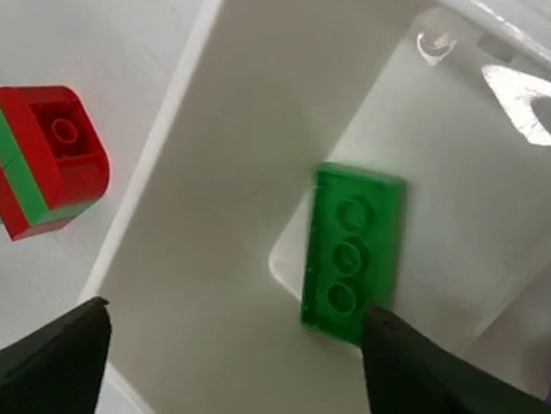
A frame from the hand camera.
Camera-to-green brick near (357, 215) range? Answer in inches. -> Depth: 8.0 in.
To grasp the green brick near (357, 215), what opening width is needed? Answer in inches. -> I'd estimate 1.3 in.
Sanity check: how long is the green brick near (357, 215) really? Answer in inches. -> I'd put the green brick near (357, 215) at 2.5 in.
